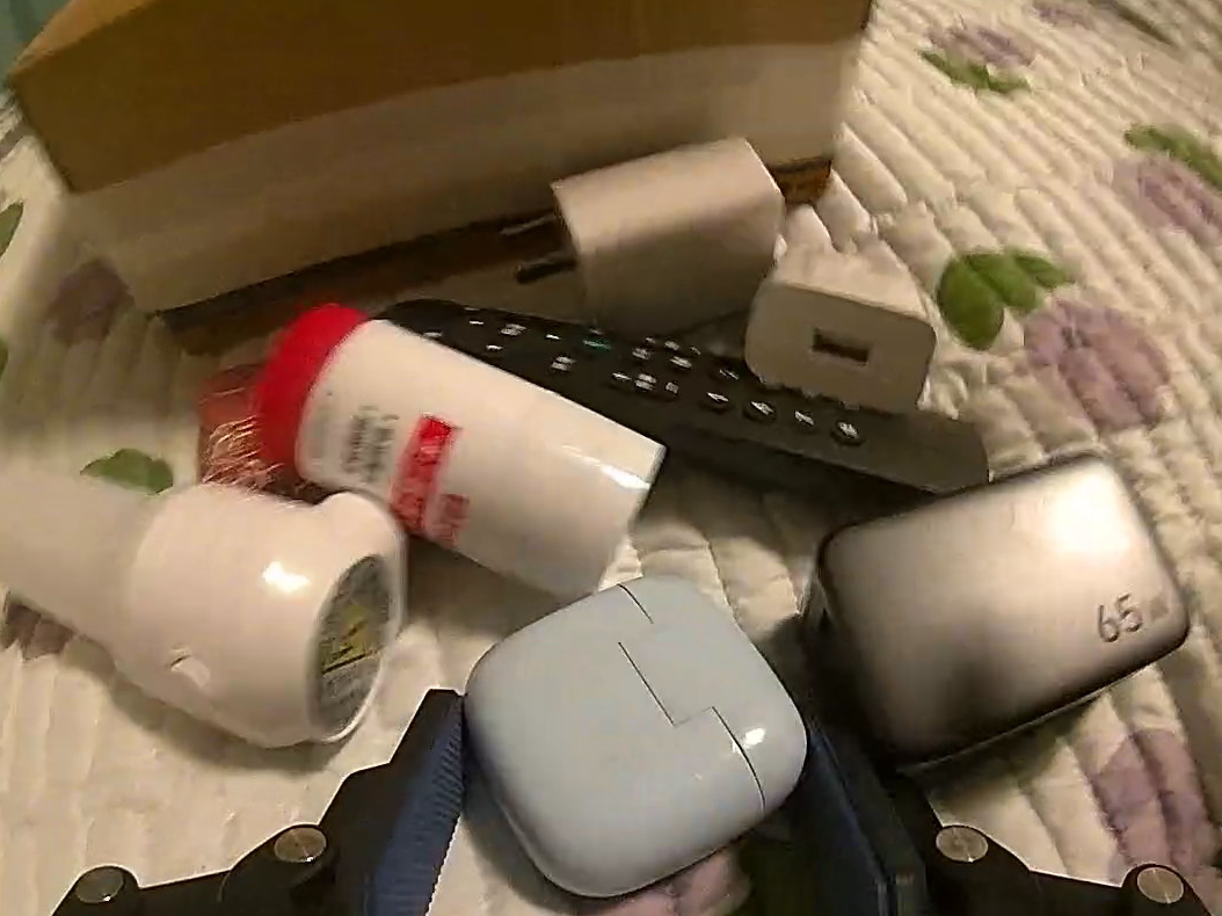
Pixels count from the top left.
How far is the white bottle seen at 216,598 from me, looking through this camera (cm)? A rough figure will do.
10 cm
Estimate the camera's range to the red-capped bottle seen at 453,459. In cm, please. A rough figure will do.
12 cm
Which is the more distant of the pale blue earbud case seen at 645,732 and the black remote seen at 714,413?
the black remote
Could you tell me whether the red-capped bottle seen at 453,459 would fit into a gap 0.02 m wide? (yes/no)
no
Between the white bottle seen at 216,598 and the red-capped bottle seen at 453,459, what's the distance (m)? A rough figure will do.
0.05 m
